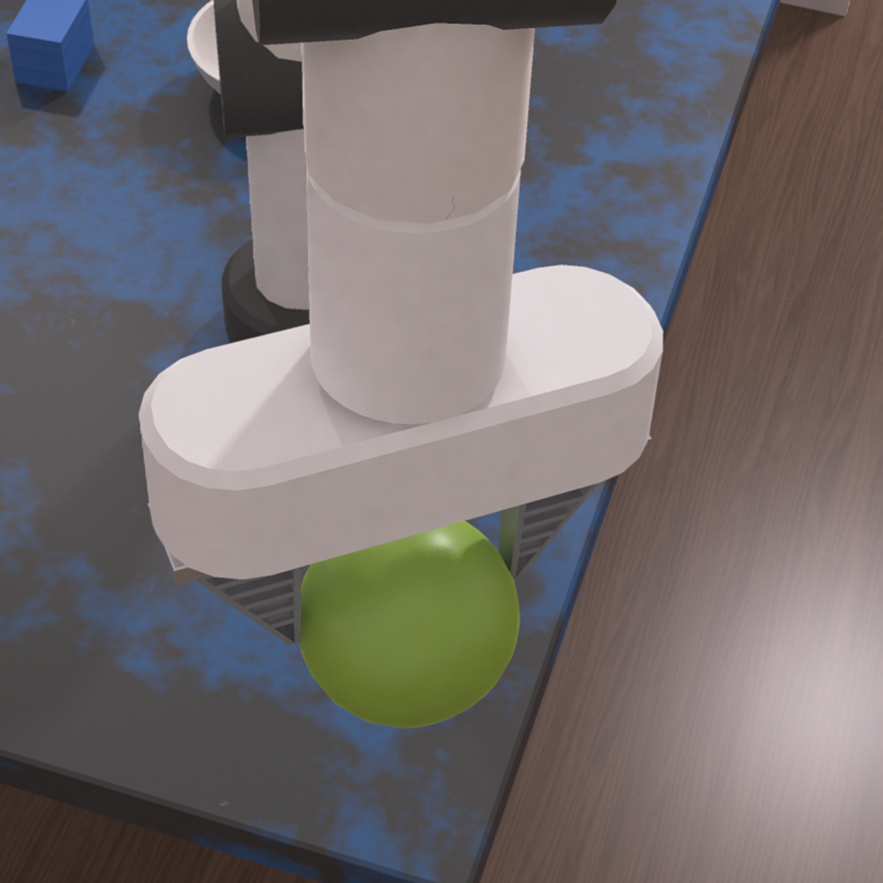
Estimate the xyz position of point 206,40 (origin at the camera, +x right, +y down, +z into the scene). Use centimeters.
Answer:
(-13.8, -23.6, 113.1)

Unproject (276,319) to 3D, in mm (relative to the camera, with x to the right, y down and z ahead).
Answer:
(-83, -62, 969)

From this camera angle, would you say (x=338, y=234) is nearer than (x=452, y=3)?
No

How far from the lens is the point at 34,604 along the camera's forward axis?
89.4cm

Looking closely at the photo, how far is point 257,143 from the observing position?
0.900 meters

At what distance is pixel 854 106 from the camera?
2.109m

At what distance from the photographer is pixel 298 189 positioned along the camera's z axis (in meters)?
0.912

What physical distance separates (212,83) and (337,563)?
629mm

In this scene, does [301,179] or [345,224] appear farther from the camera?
[301,179]

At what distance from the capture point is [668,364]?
1.850m

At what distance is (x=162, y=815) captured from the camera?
0.837 meters

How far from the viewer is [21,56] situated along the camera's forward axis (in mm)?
1121

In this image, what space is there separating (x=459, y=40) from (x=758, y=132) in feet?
5.735

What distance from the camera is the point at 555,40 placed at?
117.8 cm

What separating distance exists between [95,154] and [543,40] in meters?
0.284

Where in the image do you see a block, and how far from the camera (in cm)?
(50, 42), 110.8 cm

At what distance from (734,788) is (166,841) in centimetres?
45.4
